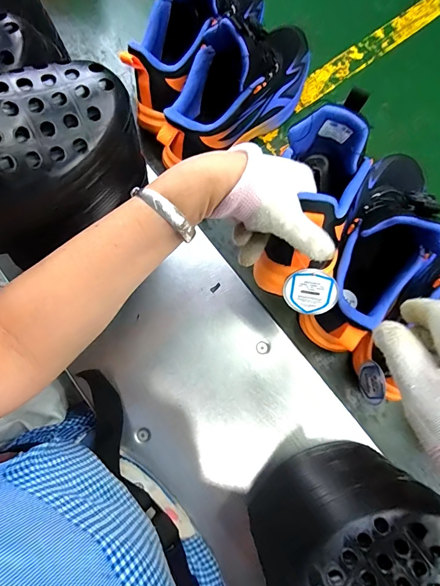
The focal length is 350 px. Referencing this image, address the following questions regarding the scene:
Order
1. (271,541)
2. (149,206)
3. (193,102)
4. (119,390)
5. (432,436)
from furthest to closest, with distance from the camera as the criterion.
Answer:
(193,102) → (119,390) → (271,541) → (149,206) → (432,436)

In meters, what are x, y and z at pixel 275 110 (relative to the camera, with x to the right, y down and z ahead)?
(0.073, -0.245, 0.486)

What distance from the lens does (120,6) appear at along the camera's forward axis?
55.6 centimetres

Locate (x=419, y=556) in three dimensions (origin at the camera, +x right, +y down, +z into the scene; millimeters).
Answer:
(137, 182, 239)

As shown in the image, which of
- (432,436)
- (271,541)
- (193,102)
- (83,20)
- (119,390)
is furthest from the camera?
(83,20)

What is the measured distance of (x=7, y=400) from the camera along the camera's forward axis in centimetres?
24.6

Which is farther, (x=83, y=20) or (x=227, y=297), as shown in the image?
(x=83, y=20)

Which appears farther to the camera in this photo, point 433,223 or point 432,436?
point 433,223

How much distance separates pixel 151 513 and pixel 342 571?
0.186 meters

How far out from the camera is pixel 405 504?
264 millimetres

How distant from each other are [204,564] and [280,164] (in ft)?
1.274

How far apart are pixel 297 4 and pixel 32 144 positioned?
55.6 cm

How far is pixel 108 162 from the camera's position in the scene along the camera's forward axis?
0.912 ft

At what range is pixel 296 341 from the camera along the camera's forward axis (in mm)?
446

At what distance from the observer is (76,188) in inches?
10.58

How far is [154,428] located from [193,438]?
4.7 centimetres

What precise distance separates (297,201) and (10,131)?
0.683 feet

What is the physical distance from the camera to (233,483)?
38.3 cm

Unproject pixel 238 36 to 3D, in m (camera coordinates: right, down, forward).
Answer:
(0.017, -0.259, 0.366)

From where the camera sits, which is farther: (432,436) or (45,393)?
(45,393)

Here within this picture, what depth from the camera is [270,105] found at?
473mm

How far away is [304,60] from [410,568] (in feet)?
1.858

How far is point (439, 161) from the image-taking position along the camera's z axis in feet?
1.691
